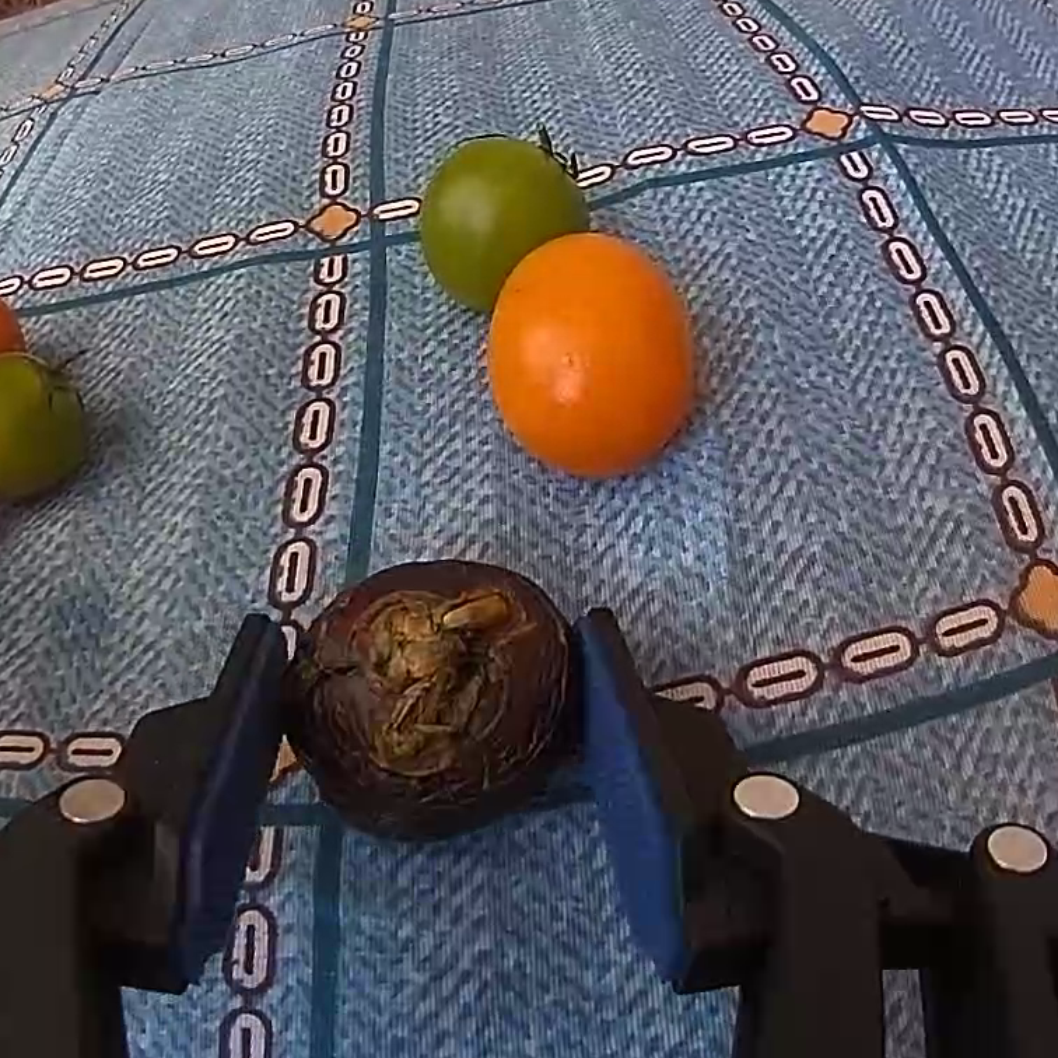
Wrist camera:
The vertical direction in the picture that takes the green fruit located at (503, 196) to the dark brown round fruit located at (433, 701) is down.
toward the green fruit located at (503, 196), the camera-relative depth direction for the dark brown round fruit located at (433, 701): farther
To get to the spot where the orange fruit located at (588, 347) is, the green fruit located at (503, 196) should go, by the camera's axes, 10 millimetres to the right, 31 millimetres down and 28 millimetres back.
